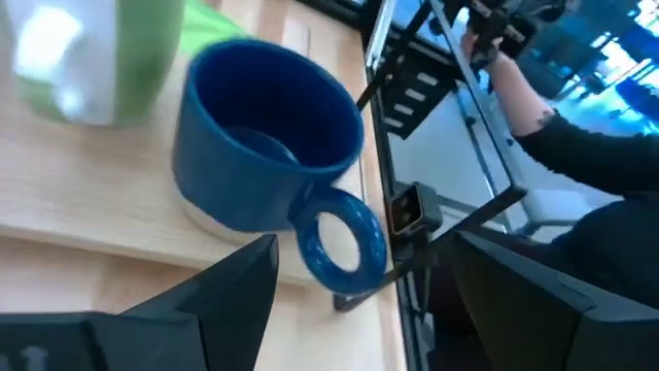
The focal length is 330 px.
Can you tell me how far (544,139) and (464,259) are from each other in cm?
63.8

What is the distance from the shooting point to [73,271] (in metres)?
0.21

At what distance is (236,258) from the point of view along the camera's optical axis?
0.09 meters

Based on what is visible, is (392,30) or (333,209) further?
(392,30)

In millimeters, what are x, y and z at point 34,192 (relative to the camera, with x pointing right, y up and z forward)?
(-166, -2, 183)

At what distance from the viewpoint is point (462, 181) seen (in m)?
2.16

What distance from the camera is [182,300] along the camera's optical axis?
0.207 ft

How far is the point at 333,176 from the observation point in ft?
0.59

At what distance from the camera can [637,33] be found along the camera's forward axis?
2.09 meters

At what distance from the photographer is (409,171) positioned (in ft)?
6.39

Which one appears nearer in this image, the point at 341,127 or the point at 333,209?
the point at 333,209

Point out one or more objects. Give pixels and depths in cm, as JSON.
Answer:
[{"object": "dark blue mug", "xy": [267, 144], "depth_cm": 26.1}]

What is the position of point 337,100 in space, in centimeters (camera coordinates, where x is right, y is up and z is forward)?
(0.4, 6.0, 22.5)

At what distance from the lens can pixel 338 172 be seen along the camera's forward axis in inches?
7.12

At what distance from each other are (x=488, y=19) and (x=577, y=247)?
1.231ft

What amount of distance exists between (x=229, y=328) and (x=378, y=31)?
589 millimetres

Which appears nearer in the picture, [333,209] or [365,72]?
[333,209]

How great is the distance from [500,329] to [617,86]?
2968mm
